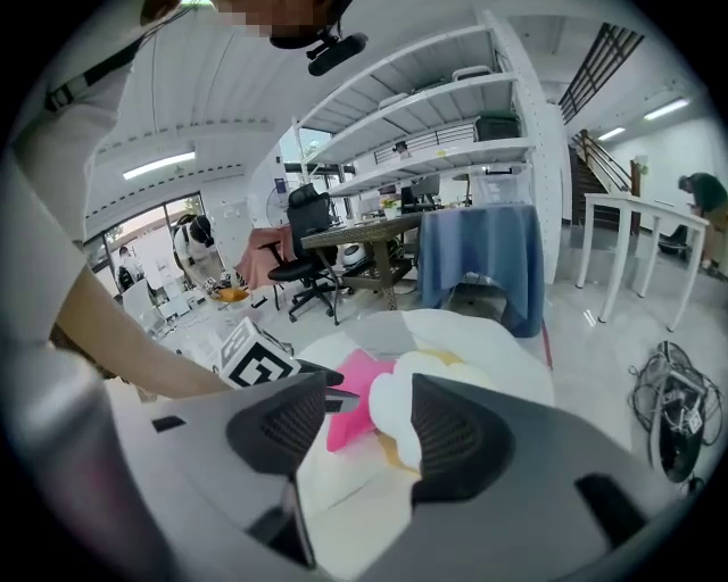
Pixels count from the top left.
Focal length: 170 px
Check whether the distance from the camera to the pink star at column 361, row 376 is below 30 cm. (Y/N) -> N.
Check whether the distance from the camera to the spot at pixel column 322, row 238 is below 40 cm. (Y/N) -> N.
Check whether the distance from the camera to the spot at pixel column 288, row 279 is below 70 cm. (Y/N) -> N.
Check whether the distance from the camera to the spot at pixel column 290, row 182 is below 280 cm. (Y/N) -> N.
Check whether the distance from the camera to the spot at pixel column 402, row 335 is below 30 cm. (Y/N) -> N.
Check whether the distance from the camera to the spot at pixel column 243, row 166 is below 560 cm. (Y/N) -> Y.
